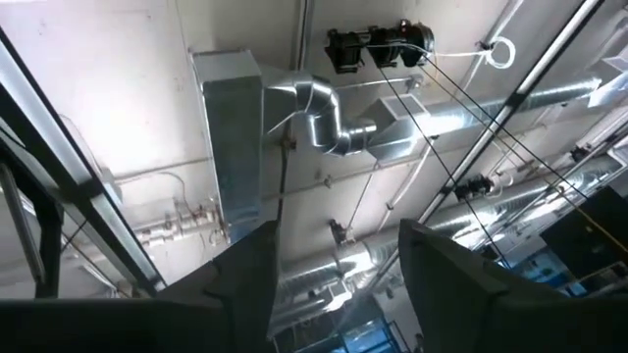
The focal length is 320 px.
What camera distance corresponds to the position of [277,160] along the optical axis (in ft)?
5.09

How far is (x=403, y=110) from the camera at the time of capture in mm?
1349

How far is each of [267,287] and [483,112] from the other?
189.8 centimetres

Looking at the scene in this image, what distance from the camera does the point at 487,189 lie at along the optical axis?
2.51 m

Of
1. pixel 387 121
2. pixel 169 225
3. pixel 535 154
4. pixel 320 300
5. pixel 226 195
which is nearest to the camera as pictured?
pixel 226 195

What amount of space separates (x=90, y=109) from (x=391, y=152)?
3.833 feet

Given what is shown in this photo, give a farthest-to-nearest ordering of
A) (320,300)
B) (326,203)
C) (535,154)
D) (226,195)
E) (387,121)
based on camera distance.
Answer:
1. (320,300)
2. (535,154)
3. (326,203)
4. (387,121)
5. (226,195)

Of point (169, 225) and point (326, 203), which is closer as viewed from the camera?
point (169, 225)

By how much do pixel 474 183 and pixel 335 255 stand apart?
48.89 inches

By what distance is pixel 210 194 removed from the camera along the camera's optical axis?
4.848 ft

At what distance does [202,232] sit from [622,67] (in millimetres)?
2459

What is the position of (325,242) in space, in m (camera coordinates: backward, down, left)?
(-2.413, 0.485, -0.108)

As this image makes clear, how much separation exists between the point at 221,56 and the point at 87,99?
17.03 inches

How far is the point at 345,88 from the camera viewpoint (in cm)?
129.3

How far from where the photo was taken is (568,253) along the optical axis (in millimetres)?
2503

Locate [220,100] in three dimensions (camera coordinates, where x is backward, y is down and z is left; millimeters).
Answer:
(-895, -220, 255)

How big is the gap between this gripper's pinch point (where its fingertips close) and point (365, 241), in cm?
270.2

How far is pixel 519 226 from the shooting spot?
3.17 meters

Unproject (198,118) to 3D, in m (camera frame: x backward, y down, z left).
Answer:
(-1.144, -0.218, 0.404)

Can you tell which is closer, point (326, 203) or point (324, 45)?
point (324, 45)

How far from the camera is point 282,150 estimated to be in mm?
1516

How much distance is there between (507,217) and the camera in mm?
2904

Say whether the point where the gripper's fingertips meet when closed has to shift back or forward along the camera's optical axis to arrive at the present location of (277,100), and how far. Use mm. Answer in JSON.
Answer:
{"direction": "forward", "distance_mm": 931}

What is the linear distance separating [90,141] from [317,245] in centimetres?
168.4

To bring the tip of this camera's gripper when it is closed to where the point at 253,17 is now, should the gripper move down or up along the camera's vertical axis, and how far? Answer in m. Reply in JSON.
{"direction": "up", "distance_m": 0.496}

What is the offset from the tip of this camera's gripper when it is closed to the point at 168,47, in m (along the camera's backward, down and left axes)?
(-0.814, -0.401, 0.427)

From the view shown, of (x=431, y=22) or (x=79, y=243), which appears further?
(x=79, y=243)
